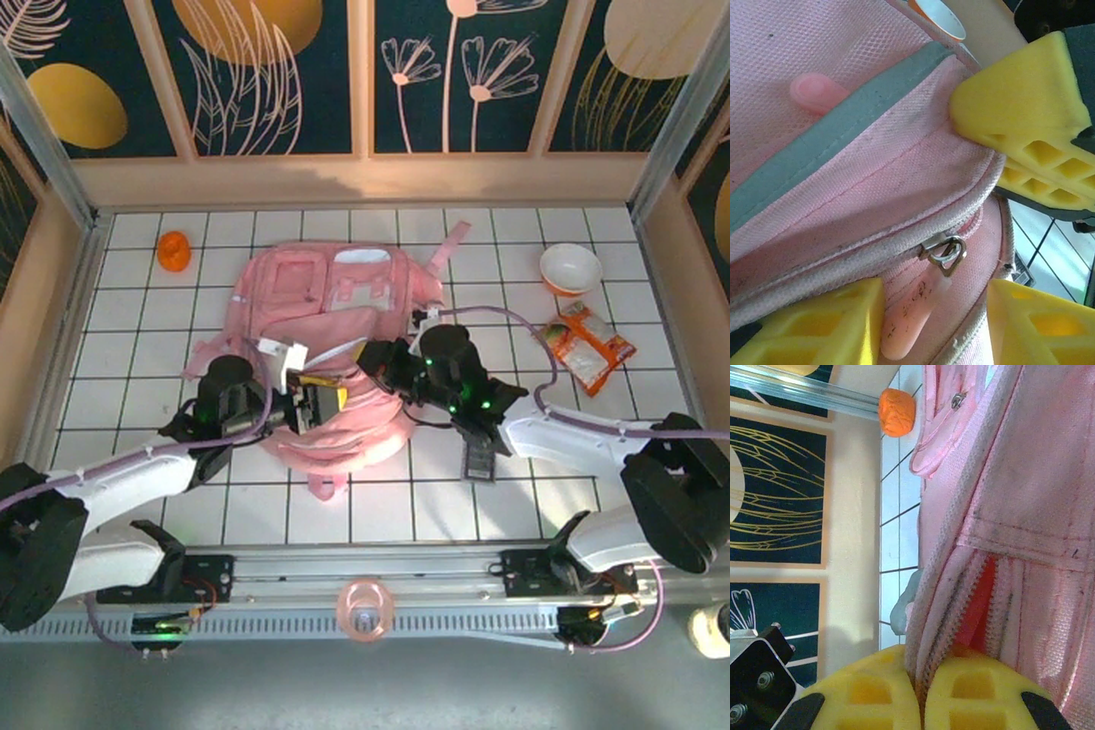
depth from camera for the spot at pixel (x=908, y=190)
No need to be exact. Tell me briefly.
Somewhere near 4 inches.
Where along the depth axis is the metal slider at (x=945, y=253), counting from the camera? No need to be exact. Tell me briefly.
Depth: 4 inches.
Identify whichever of the spot at pixel (x=1021, y=29) and the spot at pixel (x=1026, y=82) lies farther from the camera. Answer in a sentence.
The spot at pixel (x=1021, y=29) is the farther one.
Distance of the spot at pixel (x=1021, y=29) relative to the spot at pixel (x=908, y=190)? No need to be exact. Tell me briefly.
Close to 5 inches.
How far off is the spot at pixel (x=1026, y=82) from the metal slider at (x=945, y=253)? No need to be exact. Tell me briefly.
2 inches or so.
What's the camera depth reading for the spot at pixel (x=892, y=287)? No need to be exact. Tell me briefly.
Estimated at 4 inches.
what is distance of the spot at pixel (x=1070, y=102) to the camera
No need to be exact. Answer in a sentence.
Its depth is about 3 inches.
I'd like to know the distance between the spot at pixel (x=928, y=350) and the spot at pixel (x=1070, y=102). No need to be exact. Tell me briefly.
About 3 inches.
